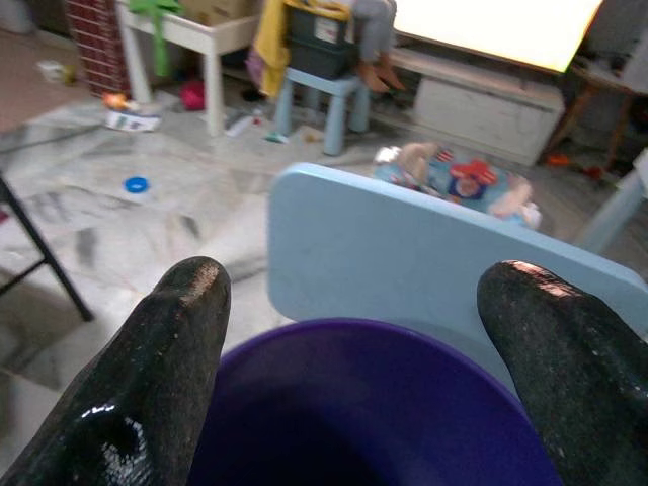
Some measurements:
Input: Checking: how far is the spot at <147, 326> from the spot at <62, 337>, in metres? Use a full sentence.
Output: Measured point to point, the spot at <147, 326> and the spot at <62, 337> are 1.043 metres apart.
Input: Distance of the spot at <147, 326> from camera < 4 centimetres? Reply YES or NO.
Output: NO
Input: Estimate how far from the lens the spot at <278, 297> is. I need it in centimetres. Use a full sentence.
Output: The spot at <278, 297> appears at a camera distance of 48.8 centimetres.
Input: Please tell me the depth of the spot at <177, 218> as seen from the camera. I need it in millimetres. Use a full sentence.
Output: The distance from the camera to the spot at <177, 218> is 1252 millimetres.
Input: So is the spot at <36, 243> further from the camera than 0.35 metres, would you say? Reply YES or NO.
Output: YES
